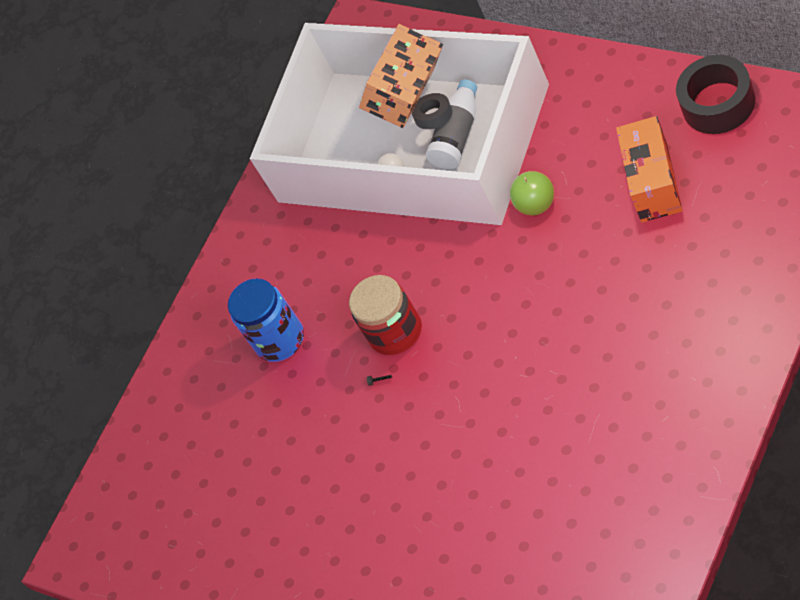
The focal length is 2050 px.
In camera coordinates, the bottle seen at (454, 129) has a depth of 312cm.
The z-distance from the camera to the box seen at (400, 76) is 307cm.
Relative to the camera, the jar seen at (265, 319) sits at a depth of 297cm.
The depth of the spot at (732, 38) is 360cm.
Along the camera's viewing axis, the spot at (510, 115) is 304cm out.
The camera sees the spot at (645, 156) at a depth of 295cm.
